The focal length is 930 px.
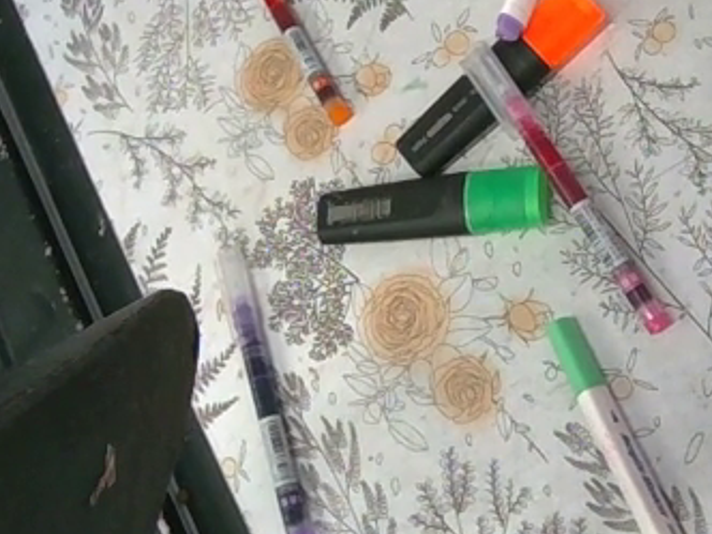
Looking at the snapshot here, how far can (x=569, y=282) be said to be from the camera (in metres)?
0.37

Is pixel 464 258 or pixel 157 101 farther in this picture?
pixel 157 101

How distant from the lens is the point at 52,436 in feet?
0.34

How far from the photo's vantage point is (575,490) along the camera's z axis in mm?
353

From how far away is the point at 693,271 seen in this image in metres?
0.35

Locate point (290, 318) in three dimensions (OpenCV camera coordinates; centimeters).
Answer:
(-2.8, 2.2, 42.9)

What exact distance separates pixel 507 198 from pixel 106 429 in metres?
0.28

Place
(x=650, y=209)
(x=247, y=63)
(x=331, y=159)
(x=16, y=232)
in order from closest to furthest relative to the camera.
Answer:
1. (x=650, y=209)
2. (x=331, y=159)
3. (x=247, y=63)
4. (x=16, y=232)

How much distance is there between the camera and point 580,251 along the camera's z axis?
37.2 cm

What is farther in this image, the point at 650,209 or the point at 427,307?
the point at 427,307

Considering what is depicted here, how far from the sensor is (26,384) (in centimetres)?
10.6

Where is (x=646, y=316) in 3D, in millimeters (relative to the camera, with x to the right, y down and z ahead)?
(111, 19, 345)

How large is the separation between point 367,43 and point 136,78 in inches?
5.47

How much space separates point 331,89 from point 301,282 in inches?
3.64

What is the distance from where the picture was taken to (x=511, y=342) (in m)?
0.38

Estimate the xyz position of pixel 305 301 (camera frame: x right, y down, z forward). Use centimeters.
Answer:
(-2.1, 1.5, 42.7)

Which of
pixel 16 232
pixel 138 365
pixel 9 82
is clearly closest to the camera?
pixel 138 365

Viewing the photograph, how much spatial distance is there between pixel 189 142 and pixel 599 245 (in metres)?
0.22

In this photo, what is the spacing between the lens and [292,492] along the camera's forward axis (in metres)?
0.40

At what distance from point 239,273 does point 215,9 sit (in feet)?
0.49

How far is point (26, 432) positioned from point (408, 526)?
301mm

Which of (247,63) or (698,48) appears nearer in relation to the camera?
(698,48)

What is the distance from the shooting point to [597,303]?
1.195 ft
